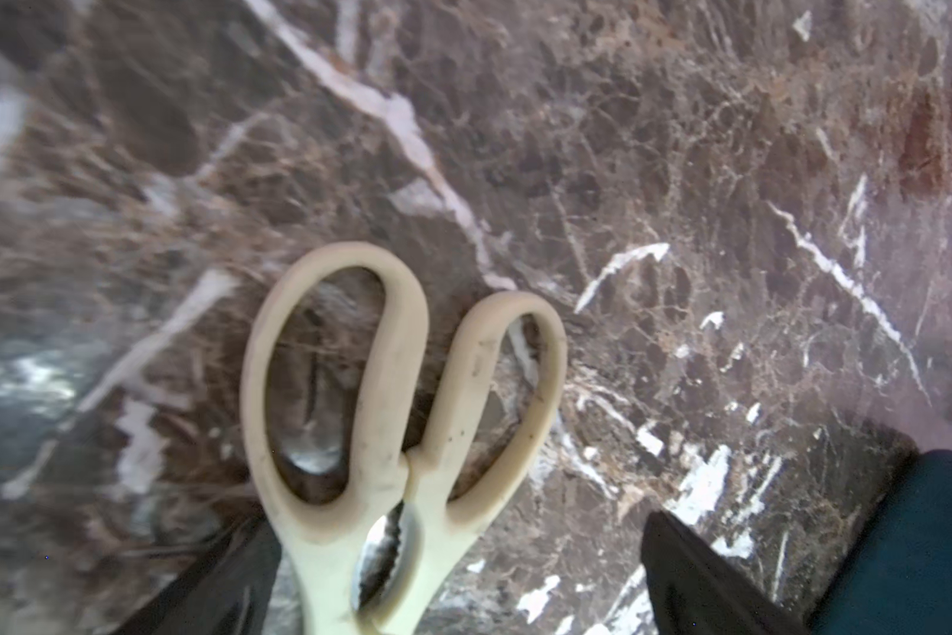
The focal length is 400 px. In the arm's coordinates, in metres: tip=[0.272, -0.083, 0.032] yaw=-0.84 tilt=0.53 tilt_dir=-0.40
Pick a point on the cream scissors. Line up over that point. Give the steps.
Cream scissors: at (387, 463)
Spot straight below the gripper: (433, 495)
Gap right in the picture: about -0.013 m
Gap up in the picture: about 0.014 m
Picture right, in the arm's axes = (cos(yaw), sin(yaw)) = (cos(-0.84), sin(-0.84)) = (0.667, -0.745)
Picture up, in the arm's axes = (-sin(yaw), cos(yaw)) = (0.745, 0.667)
Move = gap right * picture right + gap up * picture up = -0.013 * (0.667, -0.745) + 0.014 * (0.745, 0.667) = (0.002, 0.019) m
Target = tip + move = (0.272, -0.083) + (0.002, 0.019) = (0.274, -0.064) m
Distance to move = sqrt(0.002^2 + 0.019^2) = 0.019 m
Already lined up (within 0.02 m)? 0.019 < 0.02, so yes
